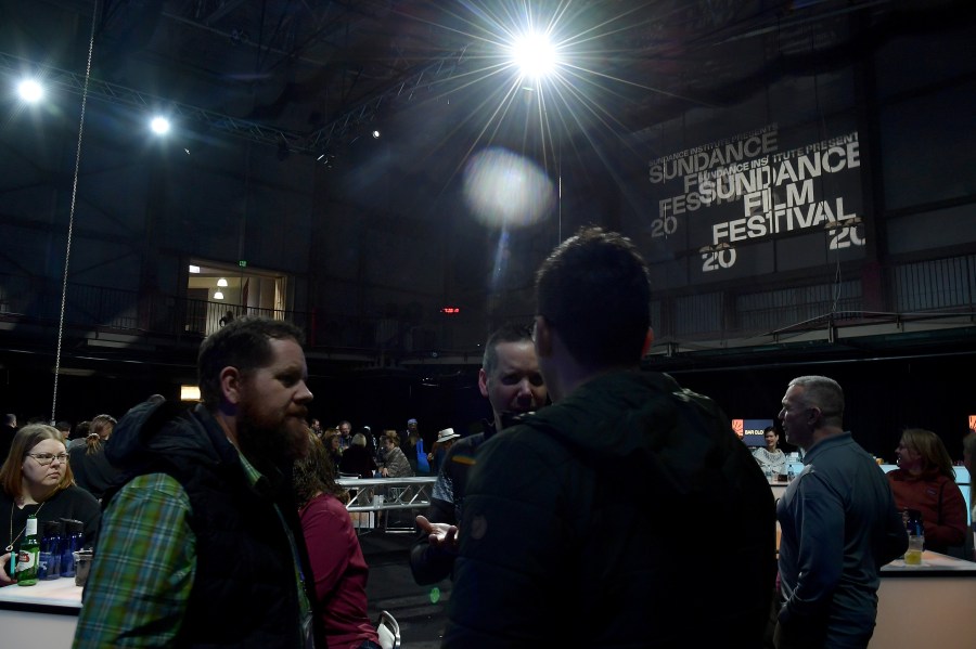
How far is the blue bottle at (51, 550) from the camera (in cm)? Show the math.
Edges: (52, 521), (51, 579)
Actual size ≈ 29.8 cm
Size in pixels = √((52 − 51)² + (579 − 521)²) = 58 px
Focal length ≈ 680 px
Depth = focal length × actual size ÷ size in pixels = 680 × 29.8 ÷ 58 = 349.4 cm
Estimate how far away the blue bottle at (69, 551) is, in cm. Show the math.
Edges: (74, 520), (70, 577)
Actual size ≈ 29.8 cm
Size in pixels = √((74 − 70)² + (577 − 520)²) = 57 px
Depth = focal length × actual size ÷ size in pixels = 680 × 29.8 ÷ 57 = 355.5 cm
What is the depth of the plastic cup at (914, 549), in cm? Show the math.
Edges: (917, 533), (912, 565)
Actual size ≈ 19.0 cm
Size in pixels = √((917 − 912)² + (565 − 533)²) = 32 px
Depth = focal length × actual size ÷ size in pixels = 680 × 19.0 ÷ 32 = 403.8 cm
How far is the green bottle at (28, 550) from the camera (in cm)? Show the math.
Edges: (29, 516), (26, 586)
Actual size ≈ 33.8 cm
Size in pixels = √((29 − 26)² + (586 − 516)²) = 70 px
Depth = focal length × actual size ÷ size in pixels = 680 × 33.8 ÷ 70 = 328.3 cm
